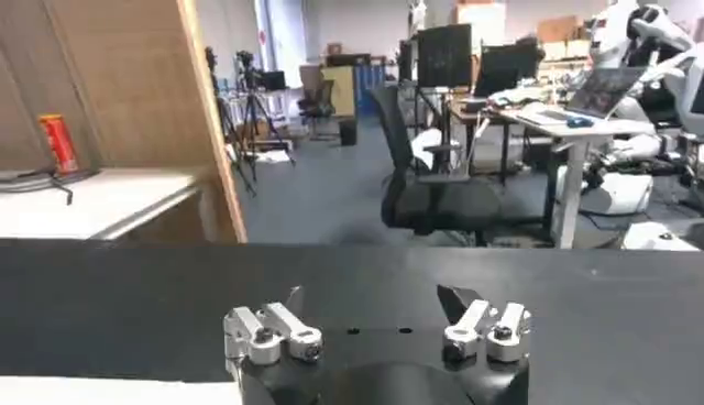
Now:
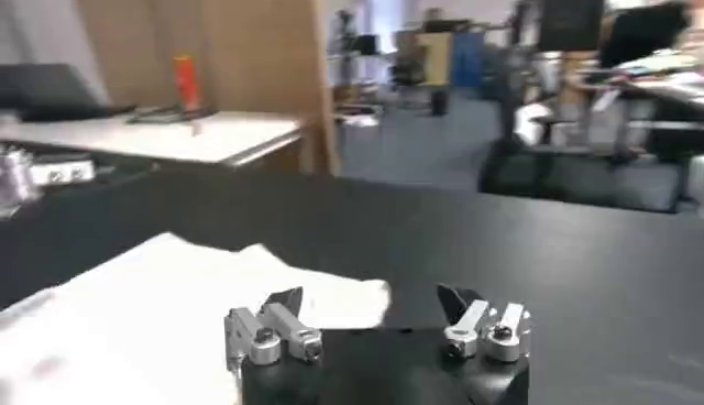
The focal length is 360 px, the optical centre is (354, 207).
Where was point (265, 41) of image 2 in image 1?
[148, 93]
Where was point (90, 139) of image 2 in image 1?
out of view
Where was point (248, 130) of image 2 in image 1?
[136, 189]
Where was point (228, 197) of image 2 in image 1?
[101, 283]
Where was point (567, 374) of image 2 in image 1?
out of view
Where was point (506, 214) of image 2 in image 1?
[391, 260]
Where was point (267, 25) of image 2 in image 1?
[148, 77]
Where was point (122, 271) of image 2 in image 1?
out of view
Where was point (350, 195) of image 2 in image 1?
[239, 261]
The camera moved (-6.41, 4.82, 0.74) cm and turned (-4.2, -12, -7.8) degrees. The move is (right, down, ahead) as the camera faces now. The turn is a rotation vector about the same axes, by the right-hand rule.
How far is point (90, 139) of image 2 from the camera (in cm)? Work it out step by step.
Match in image 1: out of view, so can't triangulate
Depth ≈ 120.1 cm
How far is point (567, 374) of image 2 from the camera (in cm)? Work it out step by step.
Match in image 1: out of view, so can't triangulate
Depth ≈ 28.0 cm
